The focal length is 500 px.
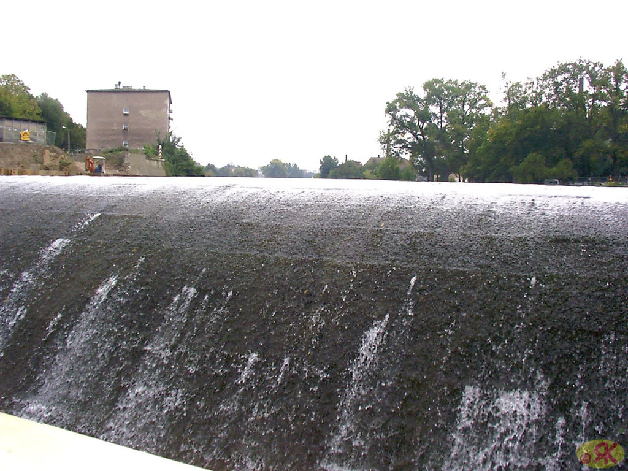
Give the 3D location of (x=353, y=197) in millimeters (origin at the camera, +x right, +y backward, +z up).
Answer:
(361, -4605, 344)

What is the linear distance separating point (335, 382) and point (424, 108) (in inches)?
2050

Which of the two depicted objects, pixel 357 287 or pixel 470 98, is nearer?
pixel 357 287

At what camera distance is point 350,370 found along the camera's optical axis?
2.90 m

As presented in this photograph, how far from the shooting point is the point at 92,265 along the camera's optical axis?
413 cm

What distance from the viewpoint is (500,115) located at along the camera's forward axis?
144ft

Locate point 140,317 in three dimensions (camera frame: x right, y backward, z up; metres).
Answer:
(-1.21, -3.52, -0.58)

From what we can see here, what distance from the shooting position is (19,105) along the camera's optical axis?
42.3 m

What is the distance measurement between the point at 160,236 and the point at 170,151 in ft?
125

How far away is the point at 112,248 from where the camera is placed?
4.29 m

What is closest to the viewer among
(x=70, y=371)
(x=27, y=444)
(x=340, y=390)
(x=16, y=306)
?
(x=27, y=444)

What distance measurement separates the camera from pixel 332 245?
12.5ft

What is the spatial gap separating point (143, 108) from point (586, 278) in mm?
46033

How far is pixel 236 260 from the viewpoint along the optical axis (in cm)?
382

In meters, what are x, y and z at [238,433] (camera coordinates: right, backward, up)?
(-0.41, -2.77, -1.09)

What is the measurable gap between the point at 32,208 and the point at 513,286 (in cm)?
474

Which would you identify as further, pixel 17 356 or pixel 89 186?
pixel 89 186

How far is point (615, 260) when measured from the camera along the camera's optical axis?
3139 mm

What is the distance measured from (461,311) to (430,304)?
0.61 feet

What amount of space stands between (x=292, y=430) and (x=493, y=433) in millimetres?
1031

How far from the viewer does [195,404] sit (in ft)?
9.66

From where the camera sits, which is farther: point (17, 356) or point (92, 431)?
point (17, 356)

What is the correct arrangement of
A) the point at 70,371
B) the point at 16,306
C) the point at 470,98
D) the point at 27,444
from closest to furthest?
1. the point at 27,444
2. the point at 70,371
3. the point at 16,306
4. the point at 470,98
